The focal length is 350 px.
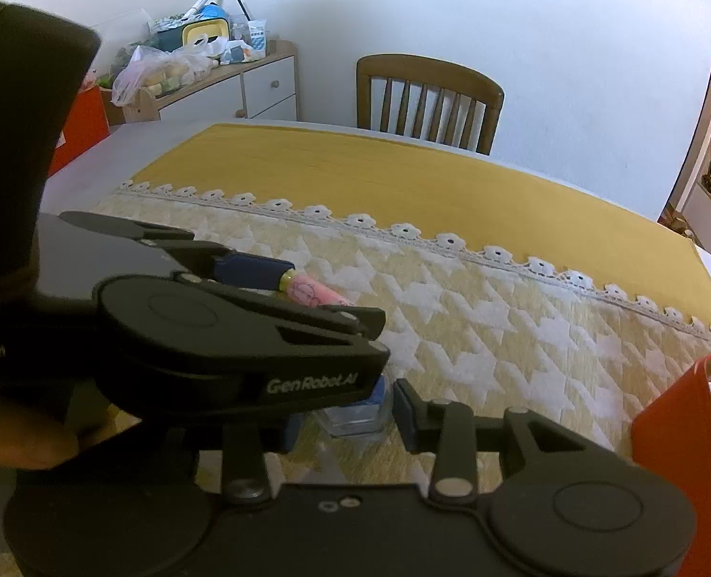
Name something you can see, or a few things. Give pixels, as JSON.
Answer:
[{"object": "small clear jar", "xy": [356, 415]}]

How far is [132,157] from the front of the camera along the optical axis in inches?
15.30

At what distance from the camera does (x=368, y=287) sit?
0.721ft

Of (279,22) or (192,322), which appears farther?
(279,22)

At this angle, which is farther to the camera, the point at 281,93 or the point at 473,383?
the point at 281,93

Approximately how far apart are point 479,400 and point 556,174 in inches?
41.14

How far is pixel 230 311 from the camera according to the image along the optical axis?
0.087 meters

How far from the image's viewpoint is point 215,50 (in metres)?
0.723

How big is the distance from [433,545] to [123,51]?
1.016 metres

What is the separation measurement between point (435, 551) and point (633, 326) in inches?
9.93

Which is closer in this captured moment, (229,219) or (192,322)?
(192,322)

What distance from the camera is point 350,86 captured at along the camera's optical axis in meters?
0.967

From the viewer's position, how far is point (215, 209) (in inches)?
11.14

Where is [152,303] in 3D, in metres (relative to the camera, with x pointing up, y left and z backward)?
(-0.003, 0.044, -0.068)

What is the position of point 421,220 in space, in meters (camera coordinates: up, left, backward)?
(0.055, -0.052, -0.273)

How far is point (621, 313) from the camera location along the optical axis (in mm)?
209

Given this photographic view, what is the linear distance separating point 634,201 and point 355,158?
107.4cm

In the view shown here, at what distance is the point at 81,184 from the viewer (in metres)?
0.350
